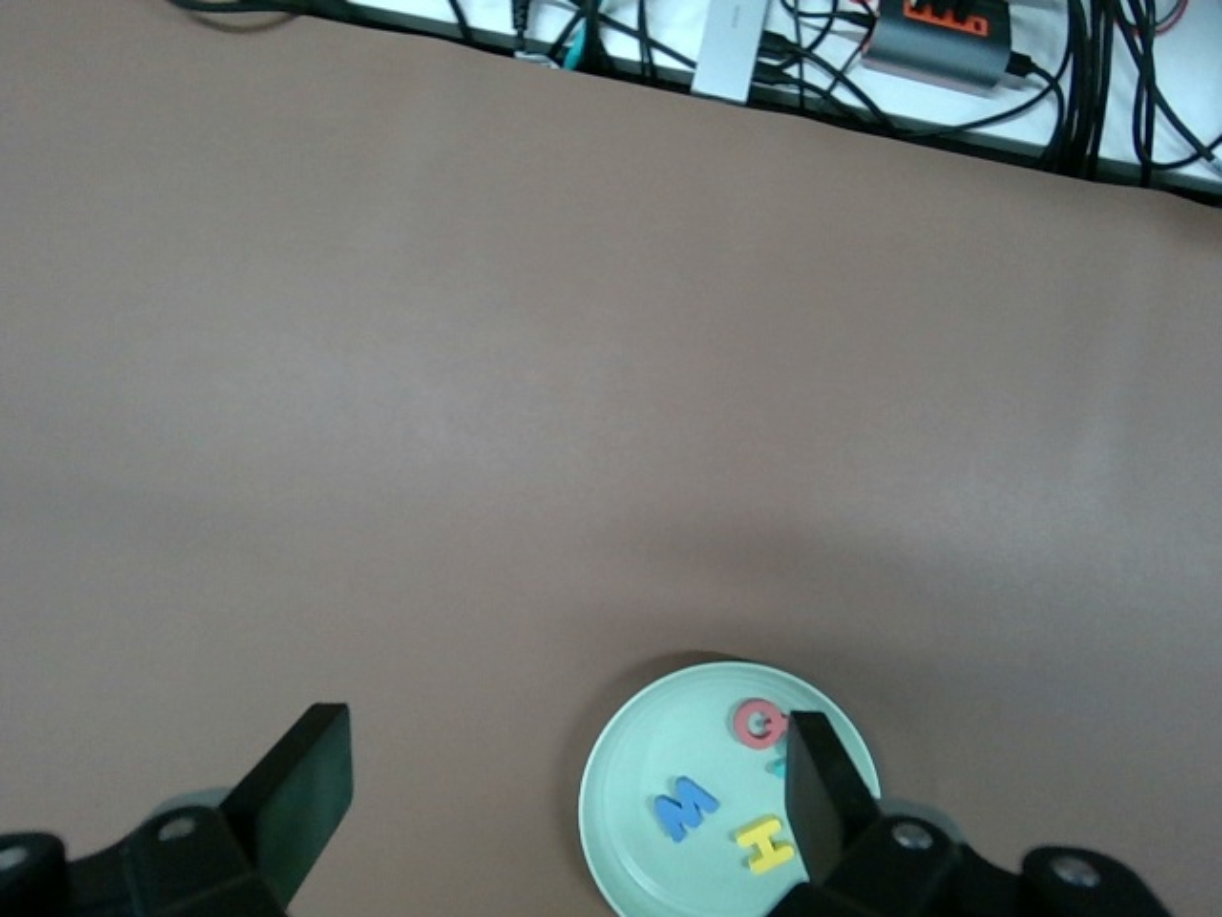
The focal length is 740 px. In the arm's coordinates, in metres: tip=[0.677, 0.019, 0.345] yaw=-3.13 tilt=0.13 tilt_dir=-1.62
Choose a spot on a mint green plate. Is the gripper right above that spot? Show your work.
Mint green plate: pixel (673, 734)
Going straight down, the gripper lands at: (600, 578)
Gap right in the image ≈ 0.048 m
Gap up in the image ≈ -0.108 m
Image right, in the arm's axes = (cos(yaw), sin(yaw)) = (cos(-3.13), sin(-3.13)) = (-1.000, -0.012)
Image up, in the arm's axes = (-sin(yaw), cos(yaw)) = (0.012, -1.000)
Move = gap right * image right + gap up * image up = 0.048 * (-1.000, -0.012) + (-0.108) * (0.012, -1.000) = (-0.049, 0.107) m
New position = tip + move = (0.677, 0.019) + (-0.049, 0.107) = (0.628, 0.126) m
Distance to move = sqrt((-0.049)^2 + 0.107^2) = 0.118 m
Lined up (within 0.02 m)? 0.118 >= 0.02, so no
